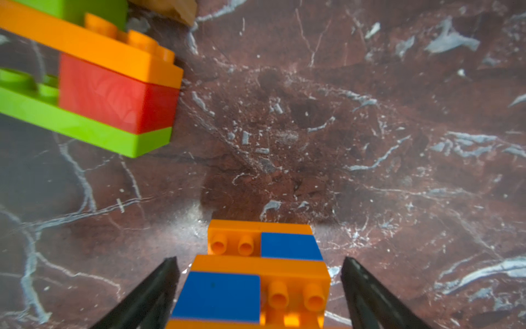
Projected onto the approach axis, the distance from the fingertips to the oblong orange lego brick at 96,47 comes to 0.013 m.
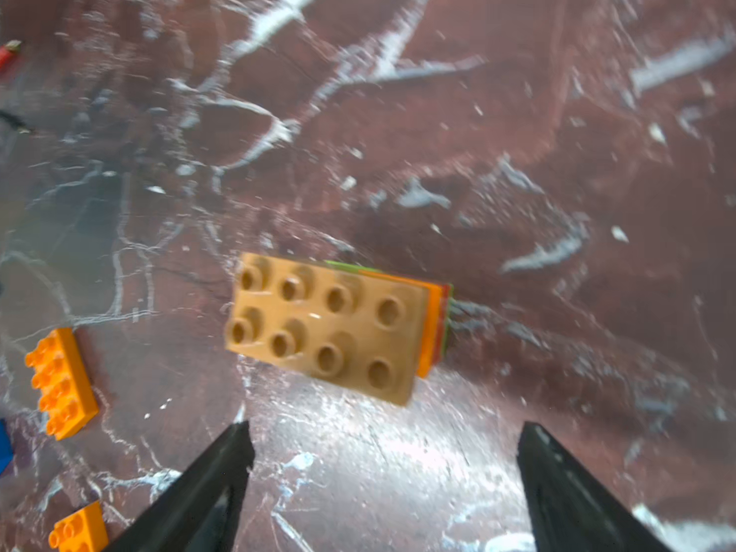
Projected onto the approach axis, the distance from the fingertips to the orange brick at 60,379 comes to 0.104 m.
